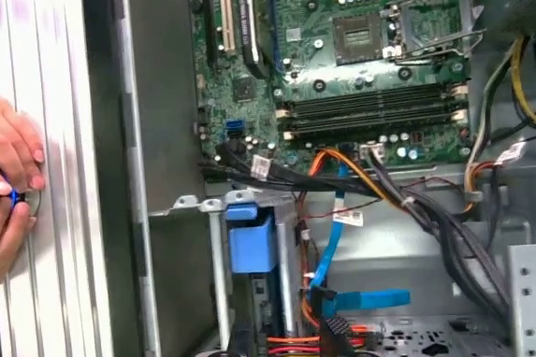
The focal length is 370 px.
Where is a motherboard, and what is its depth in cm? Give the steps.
Position in the image: (341, 55)
Edge pixels: (195, 67), (468, 67)
Size in the image = 468 - 195 = 273 px
True size ≈ 24.9 cm
Distance = focal length · true size / size in the image = 370 · 24.9 / 273 = 33.7 cm
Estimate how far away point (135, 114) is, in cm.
21.8
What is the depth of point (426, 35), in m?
0.320
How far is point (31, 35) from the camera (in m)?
0.437
